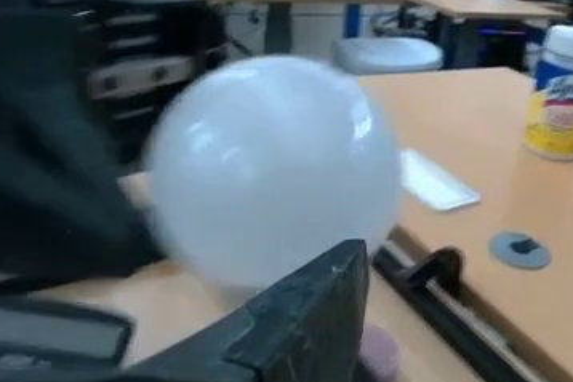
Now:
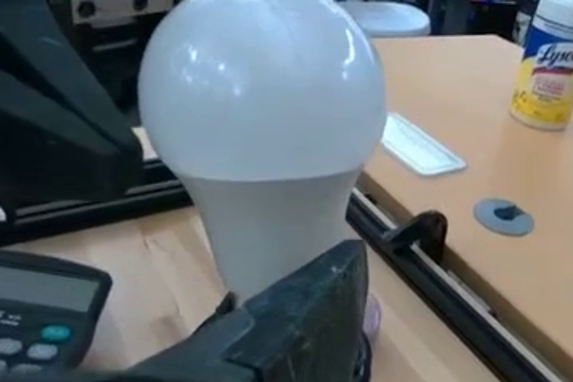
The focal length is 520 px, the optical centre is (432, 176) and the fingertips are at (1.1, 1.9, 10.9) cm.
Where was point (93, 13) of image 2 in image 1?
[115, 87]
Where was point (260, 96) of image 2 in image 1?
[270, 176]
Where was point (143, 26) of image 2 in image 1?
[161, 94]
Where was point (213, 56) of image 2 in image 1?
[225, 139]
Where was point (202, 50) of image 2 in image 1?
[214, 133]
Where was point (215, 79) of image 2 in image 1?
[226, 161]
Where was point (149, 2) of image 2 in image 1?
[168, 73]
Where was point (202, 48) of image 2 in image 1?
[214, 132]
